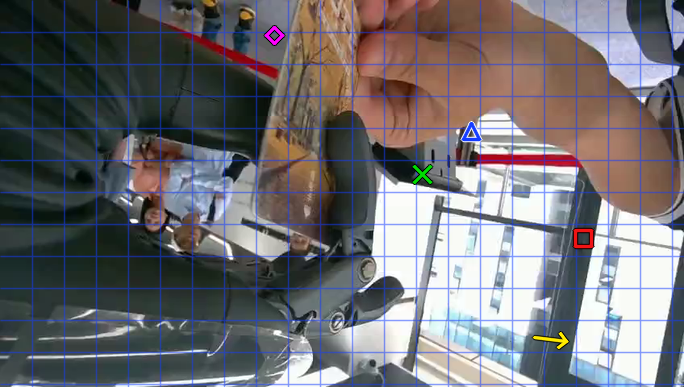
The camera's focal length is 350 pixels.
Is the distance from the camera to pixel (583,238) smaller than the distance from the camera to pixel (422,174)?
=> no
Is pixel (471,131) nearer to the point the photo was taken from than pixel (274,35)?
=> yes
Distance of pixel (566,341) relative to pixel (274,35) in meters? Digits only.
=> 3.20
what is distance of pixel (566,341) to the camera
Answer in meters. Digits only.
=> 2.51
